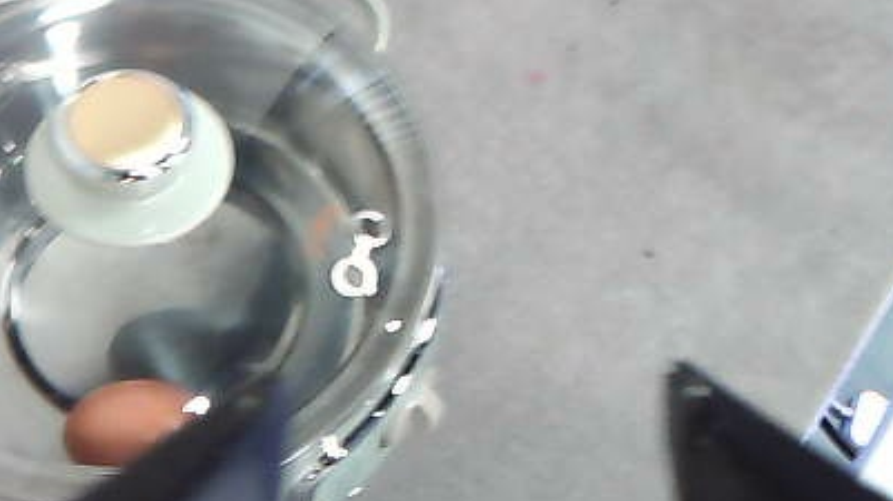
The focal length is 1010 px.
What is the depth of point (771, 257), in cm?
60.9
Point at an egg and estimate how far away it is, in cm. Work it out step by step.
Location: (119, 417)
Endpoints: (70, 454), (173, 383)
Apparent size = sqrt((173 - 70)**2 + (454 - 383)**2) = 125 px
Actual size ~ 5.1 cm
Depth = focal length * actual size / apparent size = 1010 * 5.1 / 125 = 41.2 cm
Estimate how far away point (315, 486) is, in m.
0.399
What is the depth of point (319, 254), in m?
0.513
